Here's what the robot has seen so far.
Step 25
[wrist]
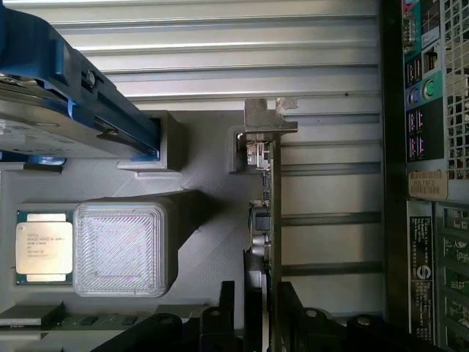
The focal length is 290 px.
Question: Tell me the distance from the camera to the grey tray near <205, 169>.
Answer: 22.5 cm.

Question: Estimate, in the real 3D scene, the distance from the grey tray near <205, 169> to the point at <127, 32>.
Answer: 12.9 cm.

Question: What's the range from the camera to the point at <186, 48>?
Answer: 23.3 cm.

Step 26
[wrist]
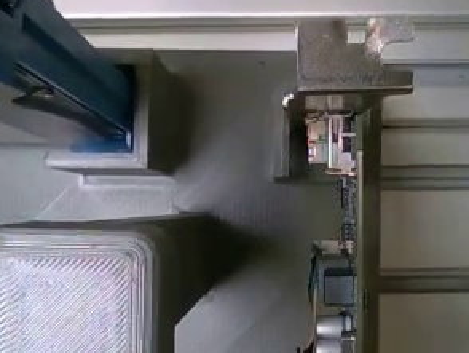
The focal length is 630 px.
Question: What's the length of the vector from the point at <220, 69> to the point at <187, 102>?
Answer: 1.8 cm.

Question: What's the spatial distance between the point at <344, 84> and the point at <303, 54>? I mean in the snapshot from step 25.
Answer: 4.1 cm.

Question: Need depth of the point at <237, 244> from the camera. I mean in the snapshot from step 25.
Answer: 22.4 cm.

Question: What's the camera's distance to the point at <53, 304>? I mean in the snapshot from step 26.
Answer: 9.5 cm.

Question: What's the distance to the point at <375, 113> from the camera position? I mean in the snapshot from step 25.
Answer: 23.0 cm.

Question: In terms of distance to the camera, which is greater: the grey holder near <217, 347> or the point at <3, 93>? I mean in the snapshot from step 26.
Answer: The grey holder near <217, 347>.

